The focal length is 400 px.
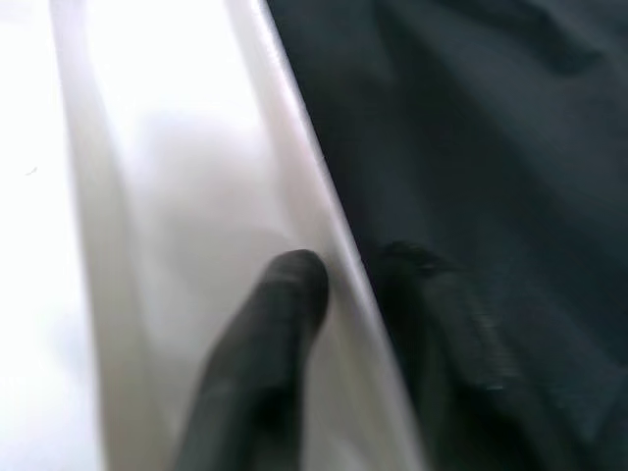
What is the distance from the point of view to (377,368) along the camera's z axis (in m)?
0.085

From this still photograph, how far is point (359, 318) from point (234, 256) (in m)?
0.042

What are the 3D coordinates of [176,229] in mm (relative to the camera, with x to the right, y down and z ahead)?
(-41, -2, 117)

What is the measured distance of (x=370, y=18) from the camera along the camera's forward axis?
5.75 inches

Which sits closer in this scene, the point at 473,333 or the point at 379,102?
the point at 473,333

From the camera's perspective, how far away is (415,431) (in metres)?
0.073

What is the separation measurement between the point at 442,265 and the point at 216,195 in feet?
0.238

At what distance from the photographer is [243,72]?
134 millimetres

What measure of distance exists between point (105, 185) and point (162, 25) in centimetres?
6.3

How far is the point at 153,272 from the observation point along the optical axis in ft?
0.365

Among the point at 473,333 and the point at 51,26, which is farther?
the point at 51,26

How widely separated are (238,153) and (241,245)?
0.031 metres

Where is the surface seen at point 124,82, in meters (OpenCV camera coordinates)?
(-0.064, -0.051, 0.133)

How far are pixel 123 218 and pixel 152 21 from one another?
0.074 meters

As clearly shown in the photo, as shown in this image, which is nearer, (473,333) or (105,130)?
(473,333)

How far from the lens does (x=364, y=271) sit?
0.096 m

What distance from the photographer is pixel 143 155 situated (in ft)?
0.413

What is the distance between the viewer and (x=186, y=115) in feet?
0.430

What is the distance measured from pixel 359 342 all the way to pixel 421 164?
0.200 feet

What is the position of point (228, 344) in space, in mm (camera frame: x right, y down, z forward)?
(-14, 18, 65)

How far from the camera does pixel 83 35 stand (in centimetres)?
13.4
